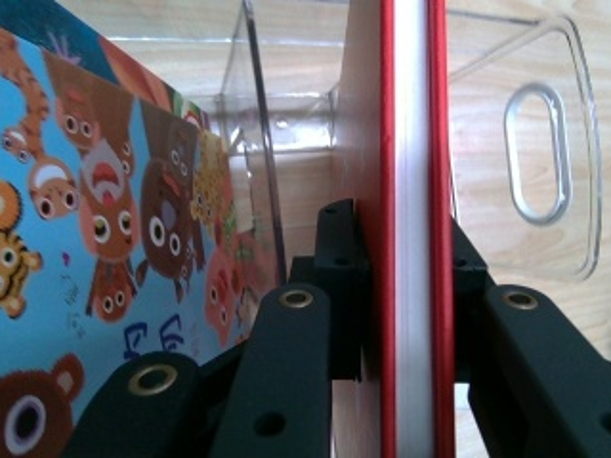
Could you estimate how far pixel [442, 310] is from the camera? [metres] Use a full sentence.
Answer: Pixel [442, 310] sits 0.071 metres from the camera.
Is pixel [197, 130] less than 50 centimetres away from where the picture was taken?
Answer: yes
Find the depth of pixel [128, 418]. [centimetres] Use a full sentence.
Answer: Seen from the camera, pixel [128, 418] lies at a depth of 5.4 centimetres.
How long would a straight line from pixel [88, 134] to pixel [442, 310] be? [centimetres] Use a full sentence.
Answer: distance from pixel [88, 134] to pixel [442, 310] is roughly 11.6 centimetres
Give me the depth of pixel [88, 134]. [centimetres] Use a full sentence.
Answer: Pixel [88, 134] appears at a camera distance of 13.1 centimetres.
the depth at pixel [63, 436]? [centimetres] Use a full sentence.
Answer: The camera sees pixel [63, 436] at a depth of 10.9 centimetres.
